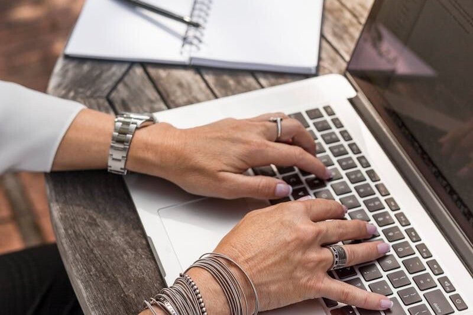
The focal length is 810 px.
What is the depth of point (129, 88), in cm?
75.3
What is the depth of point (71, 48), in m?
0.763
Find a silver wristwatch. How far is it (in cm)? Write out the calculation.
Position in the image: (125, 138)
Edge pixels: (110, 172), (136, 113)
Size in the image = sqrt((136 - 110)^2 + (172 - 113)^2) = 64 px
Actual size ≈ 5.5 cm
Distance from the camera = focal length * actual size / size in the image = 810 * 5.5 / 64 = 69.6 cm
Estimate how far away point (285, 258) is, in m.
0.621
